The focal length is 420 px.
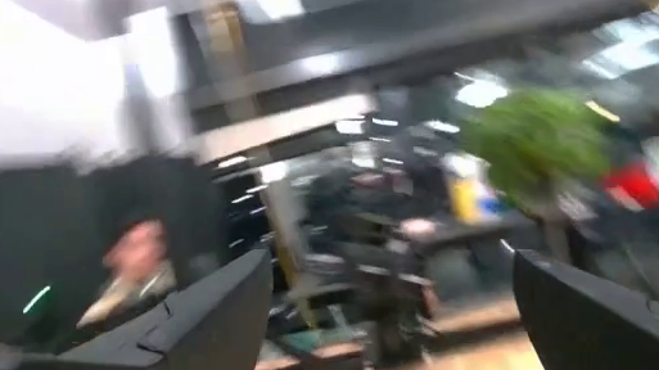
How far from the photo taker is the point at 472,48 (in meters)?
3.513

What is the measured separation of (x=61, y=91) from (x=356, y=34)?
2203mm

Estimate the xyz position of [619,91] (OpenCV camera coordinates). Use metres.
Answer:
(2.468, -0.793, 3.363)

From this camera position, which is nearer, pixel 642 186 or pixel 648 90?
pixel 642 186

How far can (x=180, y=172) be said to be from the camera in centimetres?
305.4

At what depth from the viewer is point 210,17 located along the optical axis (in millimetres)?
3663

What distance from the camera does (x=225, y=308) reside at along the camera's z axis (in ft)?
0.254

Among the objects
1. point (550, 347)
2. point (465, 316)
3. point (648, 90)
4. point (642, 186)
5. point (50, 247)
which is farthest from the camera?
point (648, 90)

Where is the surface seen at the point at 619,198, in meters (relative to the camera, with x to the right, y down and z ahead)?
(1.848, 0.086, 2.507)

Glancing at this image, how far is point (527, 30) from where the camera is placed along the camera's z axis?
134.71 inches

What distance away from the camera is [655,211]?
2.620m

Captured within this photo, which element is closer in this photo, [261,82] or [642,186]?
[642,186]

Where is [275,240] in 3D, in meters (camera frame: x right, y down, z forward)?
(-0.467, 0.495, 3.728)

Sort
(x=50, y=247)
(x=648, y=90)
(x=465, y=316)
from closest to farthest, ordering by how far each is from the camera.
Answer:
1. (x=465, y=316)
2. (x=50, y=247)
3. (x=648, y=90)

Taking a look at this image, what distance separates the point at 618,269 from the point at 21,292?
384.8cm

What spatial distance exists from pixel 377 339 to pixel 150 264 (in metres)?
1.142

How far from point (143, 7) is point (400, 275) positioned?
3605mm

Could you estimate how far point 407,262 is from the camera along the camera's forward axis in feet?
2.041

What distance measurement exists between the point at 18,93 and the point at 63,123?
26.6 centimetres

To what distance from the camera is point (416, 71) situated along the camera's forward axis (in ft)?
11.749

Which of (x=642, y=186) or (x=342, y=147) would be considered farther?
(x=342, y=147)

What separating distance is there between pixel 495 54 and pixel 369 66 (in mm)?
1083

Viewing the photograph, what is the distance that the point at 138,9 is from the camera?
341.0cm
